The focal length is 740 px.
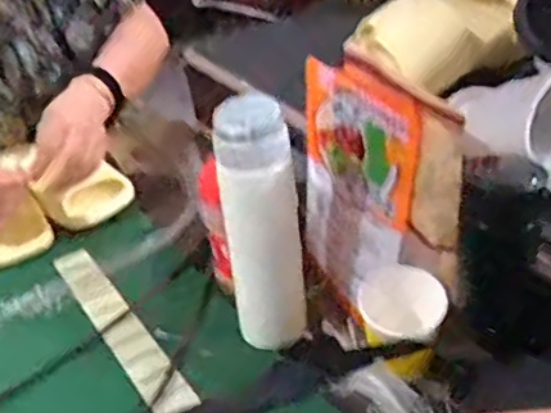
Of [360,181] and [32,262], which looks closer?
[360,181]

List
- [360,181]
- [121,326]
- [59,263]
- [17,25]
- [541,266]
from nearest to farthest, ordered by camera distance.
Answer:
1. [541,266]
2. [360,181]
3. [121,326]
4. [59,263]
5. [17,25]

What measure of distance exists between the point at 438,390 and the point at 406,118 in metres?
0.227

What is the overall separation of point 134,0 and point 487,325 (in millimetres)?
718

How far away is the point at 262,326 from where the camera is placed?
27.07 inches

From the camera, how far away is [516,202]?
0.548 m

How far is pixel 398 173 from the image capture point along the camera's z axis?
0.608m

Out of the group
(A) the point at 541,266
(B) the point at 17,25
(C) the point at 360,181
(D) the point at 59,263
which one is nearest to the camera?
(A) the point at 541,266

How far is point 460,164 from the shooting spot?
54.2 cm

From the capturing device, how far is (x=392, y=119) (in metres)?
0.601

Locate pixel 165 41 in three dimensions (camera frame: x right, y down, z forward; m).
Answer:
(-0.159, -0.241, 1.105)

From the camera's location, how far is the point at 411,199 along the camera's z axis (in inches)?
23.67

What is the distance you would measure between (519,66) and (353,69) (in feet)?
0.968

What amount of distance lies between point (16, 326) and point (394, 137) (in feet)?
1.420

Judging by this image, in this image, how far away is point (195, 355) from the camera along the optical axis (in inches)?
27.51

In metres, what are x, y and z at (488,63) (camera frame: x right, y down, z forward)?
(0.253, -0.170, 0.858)

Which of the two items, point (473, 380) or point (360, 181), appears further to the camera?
point (360, 181)

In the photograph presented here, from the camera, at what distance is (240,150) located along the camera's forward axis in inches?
23.61

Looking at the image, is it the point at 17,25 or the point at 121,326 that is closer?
the point at 121,326

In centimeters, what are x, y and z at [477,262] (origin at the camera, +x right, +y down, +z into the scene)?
(16.1, 4.5, 57.5)

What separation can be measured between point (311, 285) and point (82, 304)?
244mm

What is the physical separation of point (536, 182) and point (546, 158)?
0.467ft

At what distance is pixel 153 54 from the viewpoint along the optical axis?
1.097 metres
